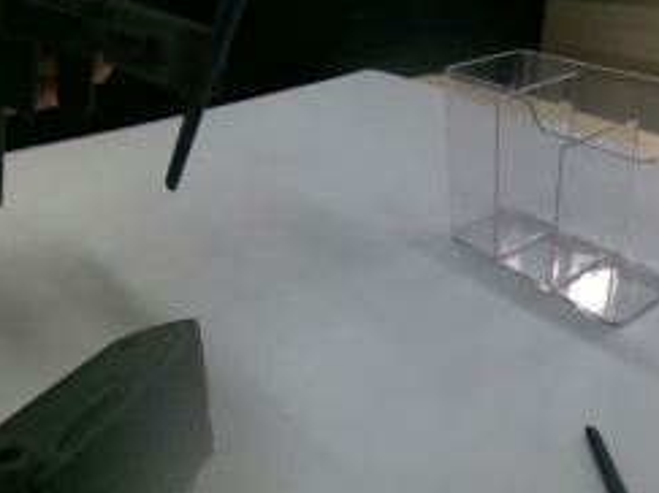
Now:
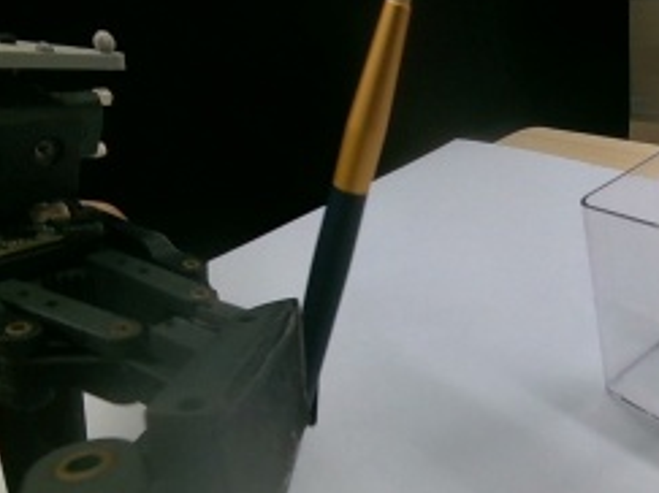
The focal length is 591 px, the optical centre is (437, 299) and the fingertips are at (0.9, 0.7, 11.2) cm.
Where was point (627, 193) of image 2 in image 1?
[480, 74]
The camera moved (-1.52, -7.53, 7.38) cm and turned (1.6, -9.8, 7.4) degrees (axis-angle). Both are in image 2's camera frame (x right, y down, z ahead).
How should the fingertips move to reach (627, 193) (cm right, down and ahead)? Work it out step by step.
Same point in image 1: (480, 74)
Lens distortion: small
Corrected for the turn = (480, 74) rotated by (-1.6, 9.8, -7.4) degrees = (554, 77)
Disparity in y = 77 - 193 = -116 px
Pixels from centre = 77 - 299 = -222 px
Depth = (focal length * move down - pixels from centre * move ahead) / disparity = (591 * (-7.53) - (-222) * 7.38) / (-116) = (-4450.23 - (-1638.36)) / (-116) = -2811.87 / (-116) = 24.2 cm
Right of the camera = (x - centre x) * depth / focal length = (627 - 437) * 24.2 / 591 = 7.8 cm
Down from the camera = (y - centre y) * depth / focal length = (193 - 299) * 24.2 / 591 = -4.3 cm
From the fingertips = (right, down, depth) - fingertips = (7.8, -4.3, 24.2) - (0.9, 0.7, 11.2) = (6.9, -5.0, 13.0) cm
Between the fingers? no
